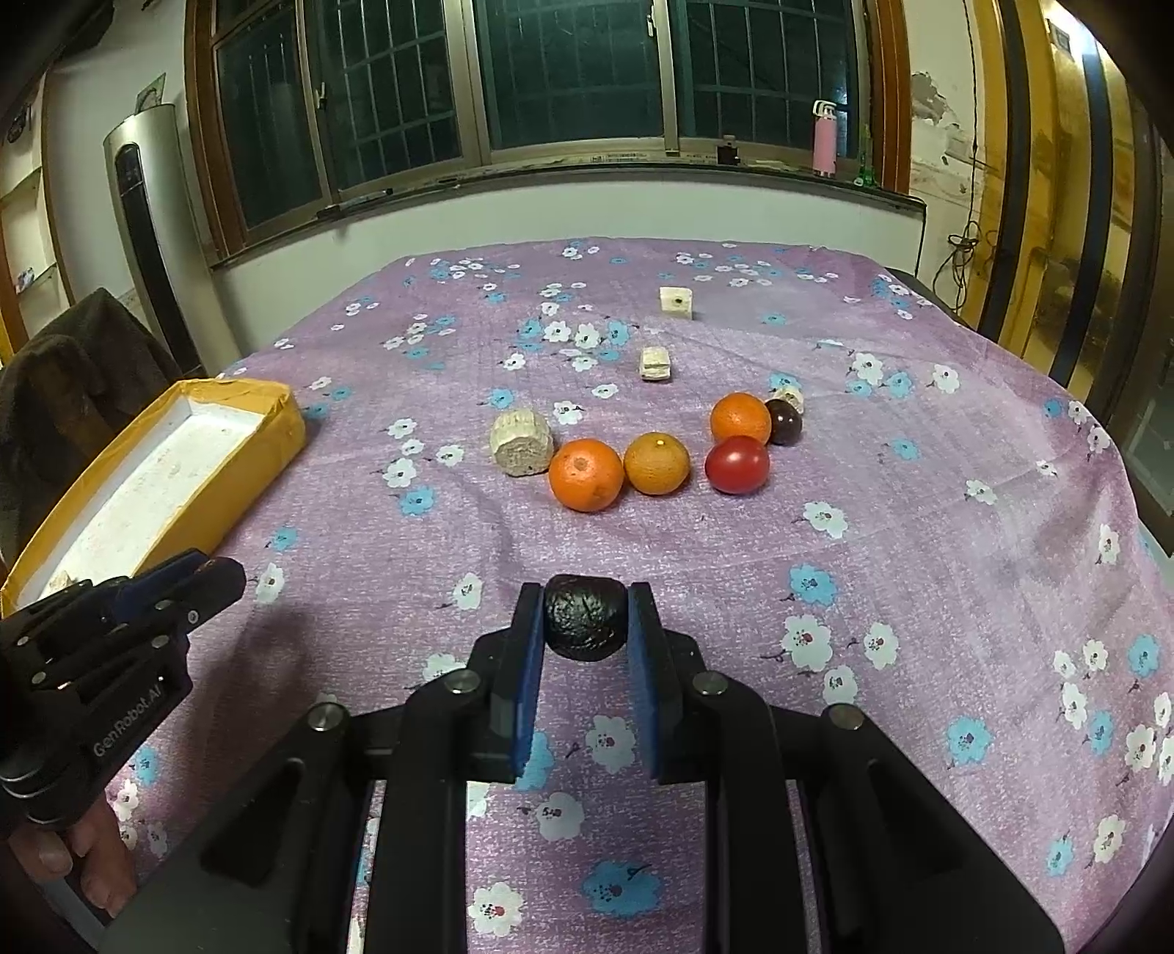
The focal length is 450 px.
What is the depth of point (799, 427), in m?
0.228
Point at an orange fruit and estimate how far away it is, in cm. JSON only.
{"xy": [585, 475], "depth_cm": 19.7}
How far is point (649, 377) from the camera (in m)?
0.285
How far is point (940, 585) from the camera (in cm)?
15.4
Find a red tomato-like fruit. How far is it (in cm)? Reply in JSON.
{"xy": [739, 461], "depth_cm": 19.9}
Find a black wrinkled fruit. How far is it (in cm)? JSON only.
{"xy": [585, 610], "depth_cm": 10.4}
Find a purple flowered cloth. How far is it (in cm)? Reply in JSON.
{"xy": [943, 564], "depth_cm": 16.0}
